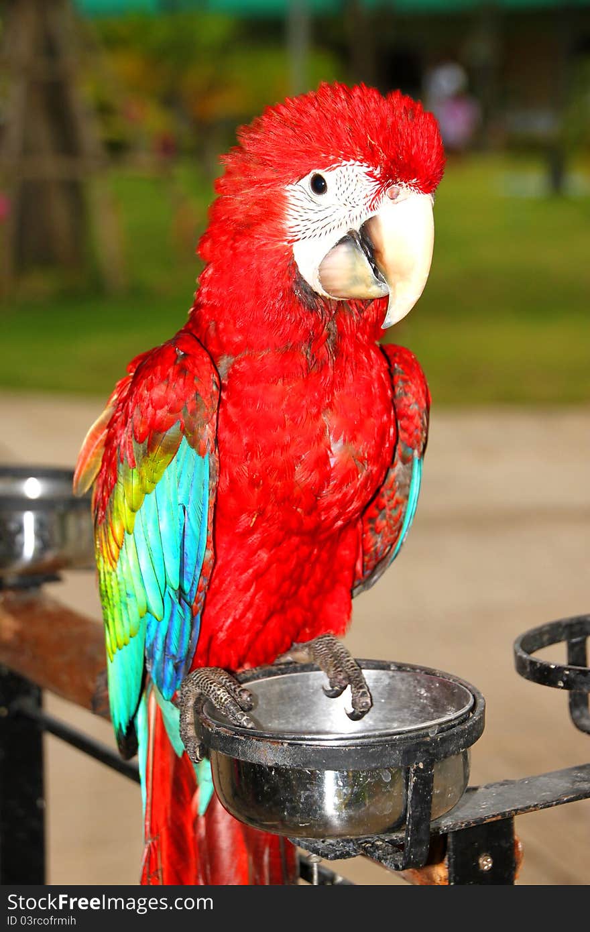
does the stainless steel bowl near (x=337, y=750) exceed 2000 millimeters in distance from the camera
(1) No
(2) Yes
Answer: 1
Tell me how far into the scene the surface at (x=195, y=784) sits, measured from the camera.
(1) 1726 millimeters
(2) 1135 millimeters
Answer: 2
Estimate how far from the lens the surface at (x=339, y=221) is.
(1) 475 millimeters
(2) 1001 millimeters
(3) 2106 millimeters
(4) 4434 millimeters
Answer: 2
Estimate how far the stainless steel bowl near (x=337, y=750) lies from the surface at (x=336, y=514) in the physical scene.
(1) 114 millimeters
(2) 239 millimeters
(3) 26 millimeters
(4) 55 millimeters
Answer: 2
